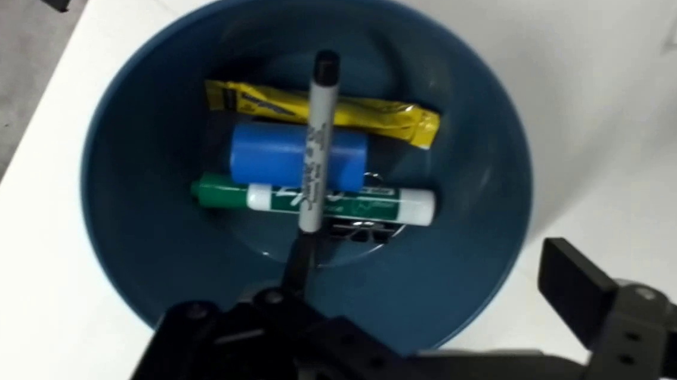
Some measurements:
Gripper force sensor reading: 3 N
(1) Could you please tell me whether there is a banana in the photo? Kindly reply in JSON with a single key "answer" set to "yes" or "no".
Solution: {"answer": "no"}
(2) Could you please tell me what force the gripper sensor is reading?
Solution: The gripper force sensor is reading 3 N.
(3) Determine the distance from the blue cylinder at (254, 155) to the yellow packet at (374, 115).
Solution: About 2.3 in, straight-line.
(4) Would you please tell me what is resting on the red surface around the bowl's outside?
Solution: The surface around the outside of the bowl is actually white, not red.
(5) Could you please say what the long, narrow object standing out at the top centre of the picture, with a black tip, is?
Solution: It is a grey marker pen with a black end.
